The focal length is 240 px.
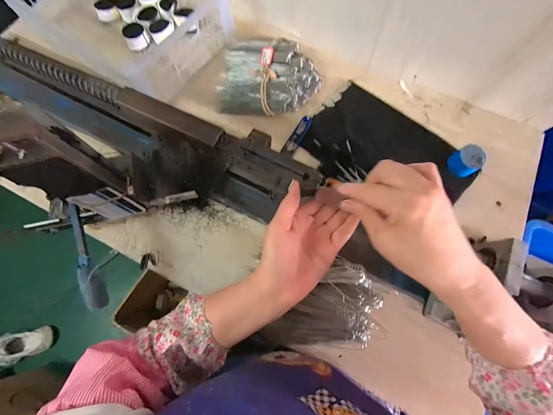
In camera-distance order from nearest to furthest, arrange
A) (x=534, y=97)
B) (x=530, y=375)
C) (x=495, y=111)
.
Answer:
(x=530, y=375), (x=534, y=97), (x=495, y=111)

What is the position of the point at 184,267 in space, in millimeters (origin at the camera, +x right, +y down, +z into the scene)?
(-162, 105, 429)

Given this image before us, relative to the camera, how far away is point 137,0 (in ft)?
1.839

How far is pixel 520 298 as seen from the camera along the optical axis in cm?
29.4

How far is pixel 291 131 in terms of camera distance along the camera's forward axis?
1.634 ft

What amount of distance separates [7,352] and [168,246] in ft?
3.603

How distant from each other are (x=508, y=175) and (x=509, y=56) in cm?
21.4

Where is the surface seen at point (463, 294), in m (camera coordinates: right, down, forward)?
(0.146, 0.068, 0.192)

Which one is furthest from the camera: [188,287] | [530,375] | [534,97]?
[534,97]

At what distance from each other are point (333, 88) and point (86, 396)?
607mm

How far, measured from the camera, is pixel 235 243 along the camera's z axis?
44.2 cm

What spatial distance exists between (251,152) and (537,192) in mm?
1357

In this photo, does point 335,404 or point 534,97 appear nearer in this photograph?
point 335,404

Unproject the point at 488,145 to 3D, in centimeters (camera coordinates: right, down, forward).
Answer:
(43.3, -12.7, 50.1)

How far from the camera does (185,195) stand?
0.390 m

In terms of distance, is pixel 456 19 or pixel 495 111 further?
pixel 495 111

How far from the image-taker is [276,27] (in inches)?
22.11

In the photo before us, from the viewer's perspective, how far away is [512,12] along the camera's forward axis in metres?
0.383

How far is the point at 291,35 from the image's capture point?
565 millimetres

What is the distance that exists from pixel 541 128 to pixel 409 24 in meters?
0.350

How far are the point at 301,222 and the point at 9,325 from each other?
4.936 ft

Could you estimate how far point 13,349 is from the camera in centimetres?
95.6
